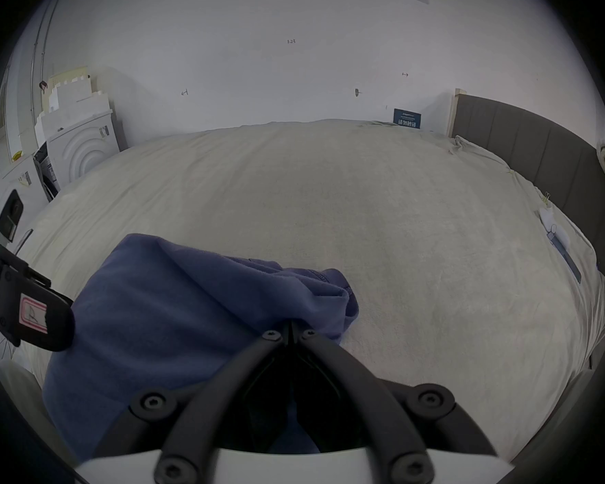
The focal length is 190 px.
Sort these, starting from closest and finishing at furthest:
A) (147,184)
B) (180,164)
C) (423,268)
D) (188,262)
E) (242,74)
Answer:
(188,262)
(423,268)
(147,184)
(180,164)
(242,74)

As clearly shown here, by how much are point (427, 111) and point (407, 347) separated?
4.146 feet

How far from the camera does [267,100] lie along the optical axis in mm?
850

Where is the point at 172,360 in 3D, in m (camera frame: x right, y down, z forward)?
(-0.089, 0.083, 0.098)

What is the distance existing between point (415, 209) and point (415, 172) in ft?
0.50

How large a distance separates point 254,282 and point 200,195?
0.696ft

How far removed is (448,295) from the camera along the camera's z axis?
5.67 inches

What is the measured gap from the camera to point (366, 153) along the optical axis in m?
0.40

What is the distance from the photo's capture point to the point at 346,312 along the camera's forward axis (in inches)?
5.26

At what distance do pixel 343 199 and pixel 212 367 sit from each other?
0.23m

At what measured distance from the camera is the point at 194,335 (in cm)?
11.4

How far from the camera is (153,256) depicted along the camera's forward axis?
13.7 centimetres

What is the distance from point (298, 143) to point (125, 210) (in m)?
0.42

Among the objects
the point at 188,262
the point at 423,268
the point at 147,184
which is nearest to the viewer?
the point at 188,262

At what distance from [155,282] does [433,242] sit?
0.925ft

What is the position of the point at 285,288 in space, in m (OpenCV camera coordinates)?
(-0.010, 0.028, 0.113)

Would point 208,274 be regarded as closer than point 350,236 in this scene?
Yes

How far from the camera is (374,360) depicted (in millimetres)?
112

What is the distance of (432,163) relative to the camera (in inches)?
15.33

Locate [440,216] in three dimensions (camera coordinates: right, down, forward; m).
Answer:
(0.194, -0.034, 0.228)

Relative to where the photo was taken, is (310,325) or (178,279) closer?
(310,325)

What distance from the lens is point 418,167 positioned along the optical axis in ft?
1.18

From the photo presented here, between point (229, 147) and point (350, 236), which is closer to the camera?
point (350, 236)
